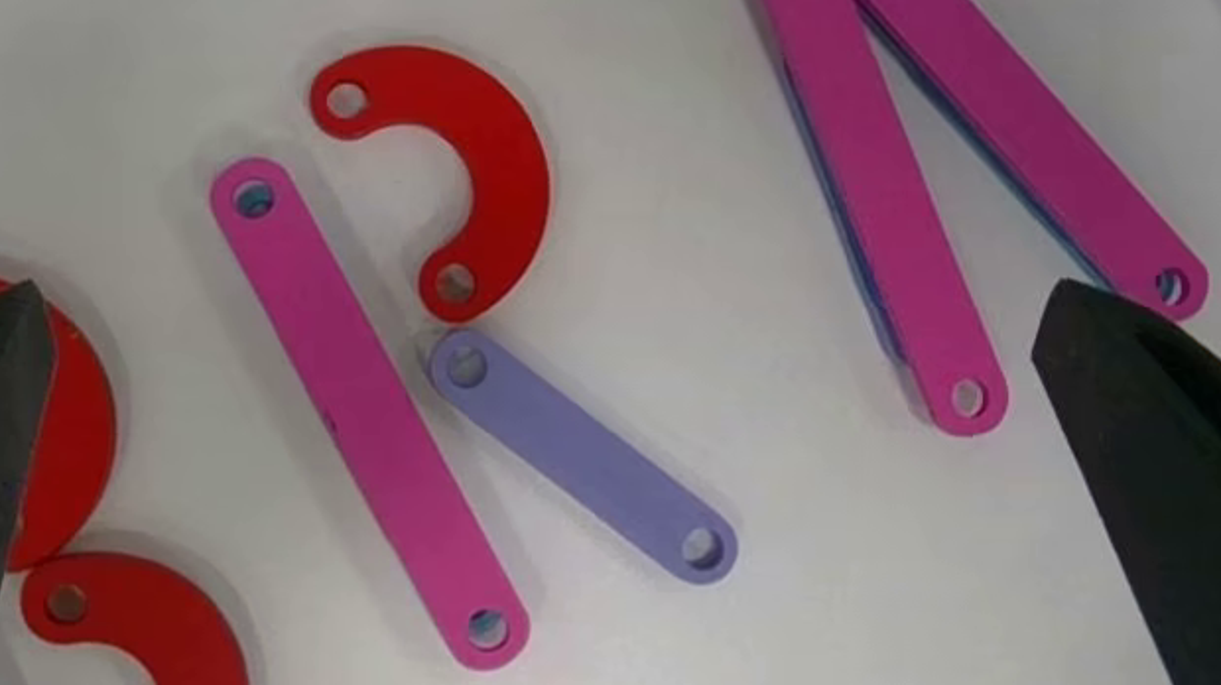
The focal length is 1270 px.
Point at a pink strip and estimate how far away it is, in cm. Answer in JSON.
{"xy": [288, 264], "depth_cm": 29.2}
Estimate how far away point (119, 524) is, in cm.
29.6
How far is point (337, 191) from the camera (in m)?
0.30
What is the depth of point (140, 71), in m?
0.30
